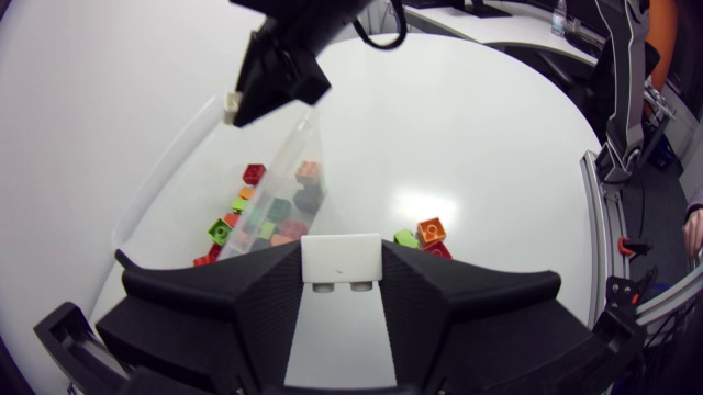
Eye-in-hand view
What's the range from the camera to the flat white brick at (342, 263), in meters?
0.096 meters.

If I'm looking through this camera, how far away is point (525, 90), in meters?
0.509 meters.

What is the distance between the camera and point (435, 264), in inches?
2.5 inches.

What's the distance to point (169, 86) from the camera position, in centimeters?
44.5 centimeters.

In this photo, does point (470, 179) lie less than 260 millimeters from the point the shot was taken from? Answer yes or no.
No.

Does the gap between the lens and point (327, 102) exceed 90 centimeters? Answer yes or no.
No.

